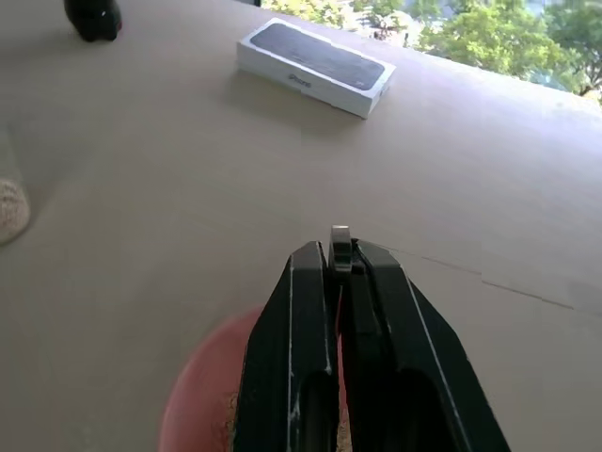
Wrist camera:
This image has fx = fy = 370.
The camera is separated from pixel x=551, y=315 by 30.3 cm.
Given pixel x=264, y=83 and pixel x=545, y=95, the farther one from the lens is pixel x=545, y=95.
The photo places pixel x=337, y=148 at a depth of 40.3 cm.
Given pixel x=503, y=125 and pixel x=589, y=210, the farther one from the lens is pixel x=503, y=125.
